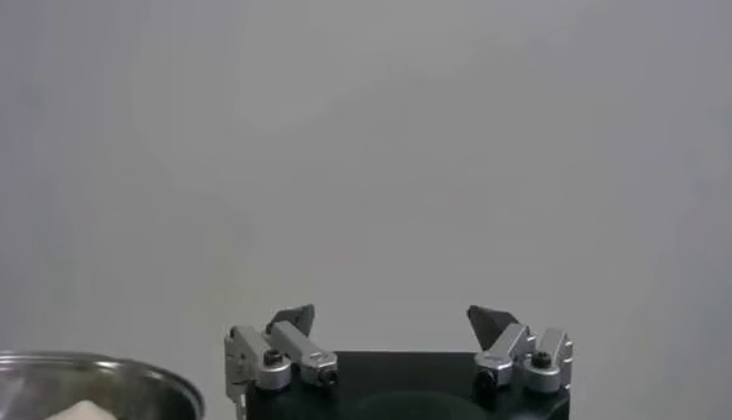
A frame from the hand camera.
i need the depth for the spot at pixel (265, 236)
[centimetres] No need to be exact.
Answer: 65 cm
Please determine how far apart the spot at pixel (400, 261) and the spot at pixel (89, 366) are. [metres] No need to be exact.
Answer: 0.39 m
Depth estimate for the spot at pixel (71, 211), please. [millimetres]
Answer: 784 mm
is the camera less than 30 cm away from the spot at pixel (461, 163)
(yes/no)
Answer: No
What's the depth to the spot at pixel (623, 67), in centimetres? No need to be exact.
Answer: 51 cm
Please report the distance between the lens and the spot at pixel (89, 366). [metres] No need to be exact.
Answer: 0.45 m
